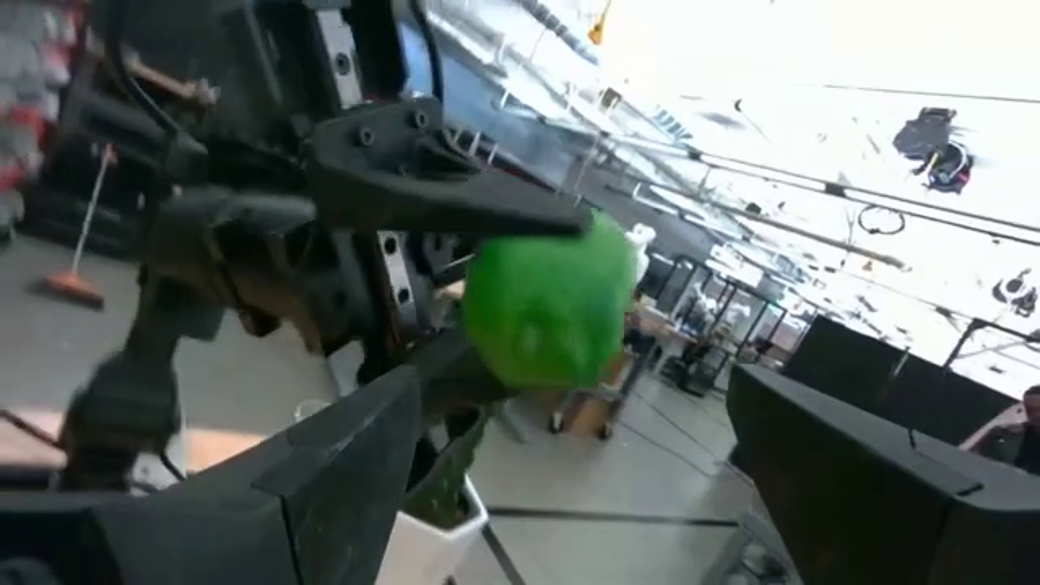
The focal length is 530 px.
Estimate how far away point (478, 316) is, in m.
0.140
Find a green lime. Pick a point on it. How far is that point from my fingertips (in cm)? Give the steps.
Where the fingertips would meet: at (573, 385), depth ≈ 10.9 cm
Green lime: at (546, 301), depth ≈ 13.5 cm
Forward = object depth − fingertip depth = 13.5 − 10.9 = 2.6 cm
Right of the fingertips ≈ -0.4 cm
Down from the fingertips ≈ -1.7 cm
Total distance = √(forward² + right² + down²) = √(2.6² + (-0.4)² + (-1.7)²) = 3.1 cm
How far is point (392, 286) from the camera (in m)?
0.194
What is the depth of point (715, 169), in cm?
517.3
